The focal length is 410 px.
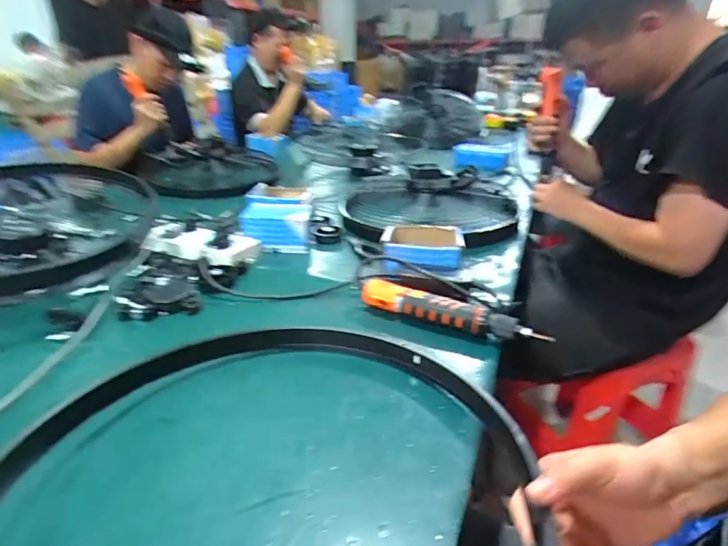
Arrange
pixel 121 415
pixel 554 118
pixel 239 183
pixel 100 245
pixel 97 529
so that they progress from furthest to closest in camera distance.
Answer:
pixel 239 183, pixel 554 118, pixel 100 245, pixel 121 415, pixel 97 529

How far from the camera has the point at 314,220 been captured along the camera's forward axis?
0.988 m

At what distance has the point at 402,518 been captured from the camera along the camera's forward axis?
1.171ft

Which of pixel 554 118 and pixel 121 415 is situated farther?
pixel 554 118

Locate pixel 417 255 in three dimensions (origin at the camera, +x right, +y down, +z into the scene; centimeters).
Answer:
(8.7, -2.9, 68.8)

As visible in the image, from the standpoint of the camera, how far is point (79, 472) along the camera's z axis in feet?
1.253

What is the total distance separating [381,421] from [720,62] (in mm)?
740

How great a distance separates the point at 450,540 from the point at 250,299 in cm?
45.3

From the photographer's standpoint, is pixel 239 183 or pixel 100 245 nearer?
pixel 100 245

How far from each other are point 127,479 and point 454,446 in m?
0.319

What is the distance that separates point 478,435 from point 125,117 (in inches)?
59.88

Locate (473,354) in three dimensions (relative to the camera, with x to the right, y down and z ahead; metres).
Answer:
(0.139, 0.104, 0.527)

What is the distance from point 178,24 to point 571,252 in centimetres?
135.0

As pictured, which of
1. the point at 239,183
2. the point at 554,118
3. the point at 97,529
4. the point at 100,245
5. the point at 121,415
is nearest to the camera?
the point at 97,529

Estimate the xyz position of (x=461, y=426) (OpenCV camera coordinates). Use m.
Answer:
(0.103, 0.163, 0.437)

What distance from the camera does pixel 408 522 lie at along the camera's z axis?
1.162ft

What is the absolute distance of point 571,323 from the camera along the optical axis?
2.942ft

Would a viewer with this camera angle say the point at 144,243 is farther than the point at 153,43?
No

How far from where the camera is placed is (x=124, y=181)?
88.4 cm

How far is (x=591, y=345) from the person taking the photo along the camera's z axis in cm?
88.1

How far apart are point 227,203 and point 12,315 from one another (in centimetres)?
64.5

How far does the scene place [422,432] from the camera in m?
0.431

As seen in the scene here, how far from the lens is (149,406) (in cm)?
45.8
